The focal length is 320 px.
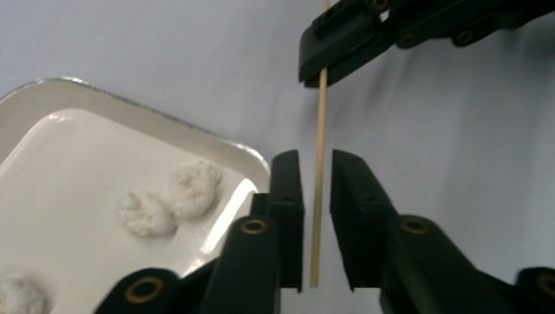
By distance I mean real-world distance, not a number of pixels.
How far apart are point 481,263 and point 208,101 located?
6.39 inches

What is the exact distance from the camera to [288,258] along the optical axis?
2.84 inches

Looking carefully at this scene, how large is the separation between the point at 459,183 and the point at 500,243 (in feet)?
0.109

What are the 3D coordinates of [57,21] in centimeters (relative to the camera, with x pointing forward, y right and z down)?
(20.1, -13.9, -8.6)

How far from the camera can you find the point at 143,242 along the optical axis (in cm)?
14.7

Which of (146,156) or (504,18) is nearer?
(504,18)

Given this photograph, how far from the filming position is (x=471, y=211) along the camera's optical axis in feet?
0.511

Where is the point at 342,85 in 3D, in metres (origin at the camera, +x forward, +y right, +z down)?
(0.184, 0.038, -0.042)

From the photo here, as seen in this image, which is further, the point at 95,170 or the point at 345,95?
the point at 345,95

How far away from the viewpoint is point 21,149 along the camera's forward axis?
0.165 metres

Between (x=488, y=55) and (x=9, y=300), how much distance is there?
27.4 cm

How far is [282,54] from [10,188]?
160 mm

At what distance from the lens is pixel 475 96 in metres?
0.181

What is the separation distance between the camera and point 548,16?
0.667ft

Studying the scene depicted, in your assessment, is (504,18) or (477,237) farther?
(477,237)

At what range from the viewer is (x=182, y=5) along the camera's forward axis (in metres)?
0.207

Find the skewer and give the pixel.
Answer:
[321,128]

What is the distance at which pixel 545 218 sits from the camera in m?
0.154
